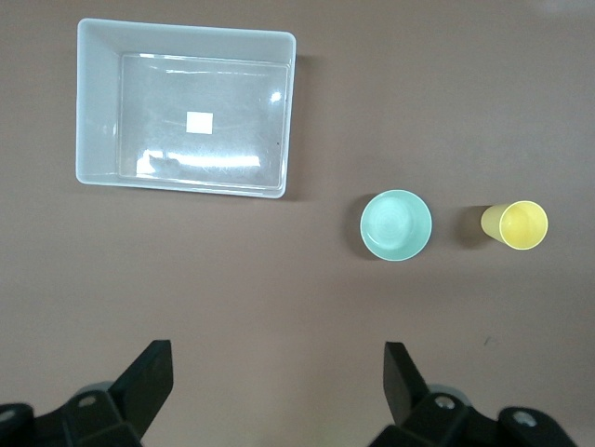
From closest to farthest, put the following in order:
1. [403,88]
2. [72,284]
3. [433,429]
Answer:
1. [433,429]
2. [403,88]
3. [72,284]

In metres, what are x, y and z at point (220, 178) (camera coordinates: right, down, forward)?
(-0.141, -0.087, 0.638)

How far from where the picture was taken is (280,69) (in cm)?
61.8

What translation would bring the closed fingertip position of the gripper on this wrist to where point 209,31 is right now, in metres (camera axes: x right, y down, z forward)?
(-0.120, -0.344, 0.349)

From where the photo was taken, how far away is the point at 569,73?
24.13 inches

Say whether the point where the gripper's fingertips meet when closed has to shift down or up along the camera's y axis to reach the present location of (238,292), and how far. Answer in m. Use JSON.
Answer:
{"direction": "down", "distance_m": 0.057}

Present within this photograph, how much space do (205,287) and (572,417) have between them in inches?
28.71

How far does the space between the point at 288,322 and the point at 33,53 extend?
64.8cm

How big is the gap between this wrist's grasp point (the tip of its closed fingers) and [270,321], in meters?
0.513

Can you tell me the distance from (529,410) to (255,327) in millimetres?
599

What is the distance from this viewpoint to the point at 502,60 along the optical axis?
0.612m

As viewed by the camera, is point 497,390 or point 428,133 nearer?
point 428,133

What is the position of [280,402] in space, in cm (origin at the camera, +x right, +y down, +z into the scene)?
(-3.8, 33.1, 67.8)

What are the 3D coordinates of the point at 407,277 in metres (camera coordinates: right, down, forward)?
(0.194, 0.090, 0.653)

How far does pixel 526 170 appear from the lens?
632mm

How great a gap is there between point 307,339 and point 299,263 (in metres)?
0.144

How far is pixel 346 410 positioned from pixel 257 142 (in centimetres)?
52.3

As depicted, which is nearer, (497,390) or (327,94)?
(327,94)

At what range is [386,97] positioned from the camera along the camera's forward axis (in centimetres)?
62.1

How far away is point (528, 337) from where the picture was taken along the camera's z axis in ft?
2.170

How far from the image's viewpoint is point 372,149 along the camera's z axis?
0.631 metres

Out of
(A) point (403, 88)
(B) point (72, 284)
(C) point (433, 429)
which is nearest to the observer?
(C) point (433, 429)

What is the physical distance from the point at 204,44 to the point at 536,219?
0.598 metres

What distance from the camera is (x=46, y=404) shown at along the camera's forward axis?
683mm

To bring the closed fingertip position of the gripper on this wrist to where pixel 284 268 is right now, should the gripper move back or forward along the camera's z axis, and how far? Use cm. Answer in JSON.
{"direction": "forward", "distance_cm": 48.9}

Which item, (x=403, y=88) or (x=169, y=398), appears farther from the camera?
(x=169, y=398)

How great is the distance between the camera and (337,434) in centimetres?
68.3
